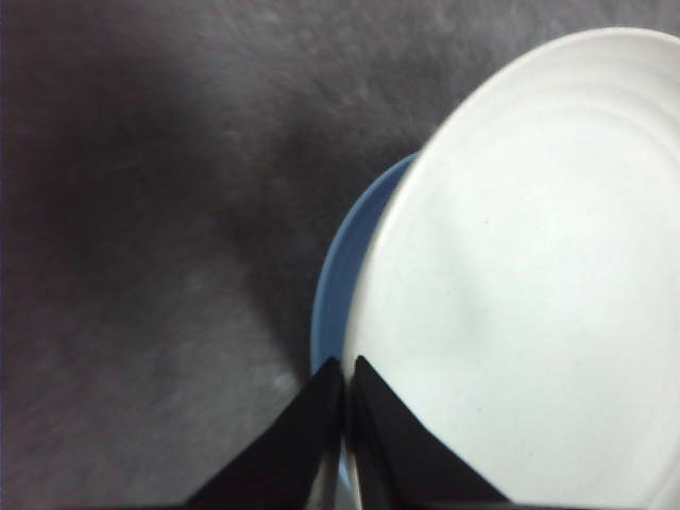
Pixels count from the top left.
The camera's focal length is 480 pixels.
Between the point at <593, 290> and the point at <249, 410>, the one more in the foreground is the point at <593, 290>.
The offset in depth of the point at <544, 16> relative to the point at <596, 187> is 150 mm.
distance from the point at <475, 261> to the point at <544, 16> is roughly 251 mm
